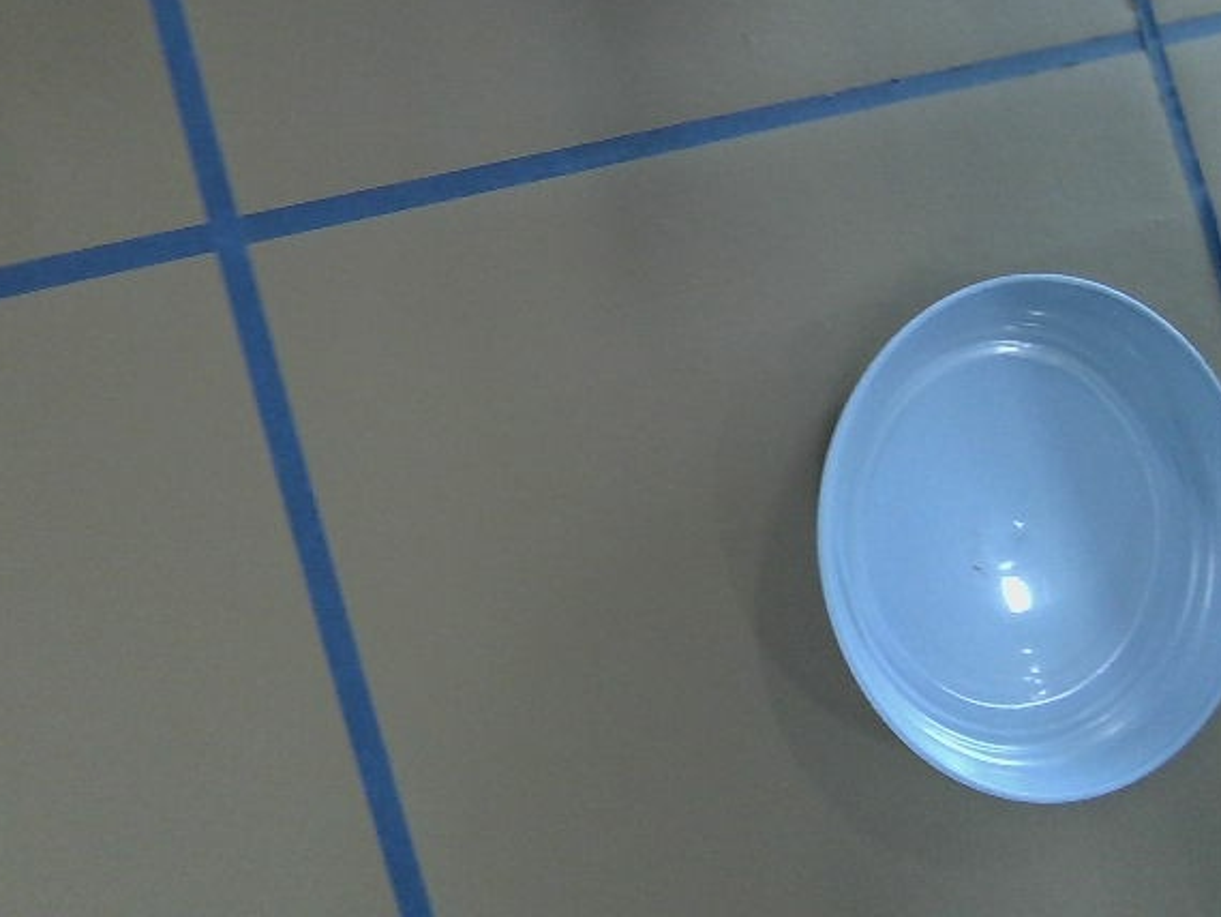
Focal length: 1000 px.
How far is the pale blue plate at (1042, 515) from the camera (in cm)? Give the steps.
Physical span ≈ 18.8 cm
Edges: (1041, 275), (1041, 800)
Span in the image = 800 − 275 = 525 px
Distance from the camera = focal length × physical span ÷ span in the image = 1000 × 18.8 ÷ 525 = 35.8 cm
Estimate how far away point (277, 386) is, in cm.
31.0
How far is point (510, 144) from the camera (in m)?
0.340
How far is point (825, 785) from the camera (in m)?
0.355
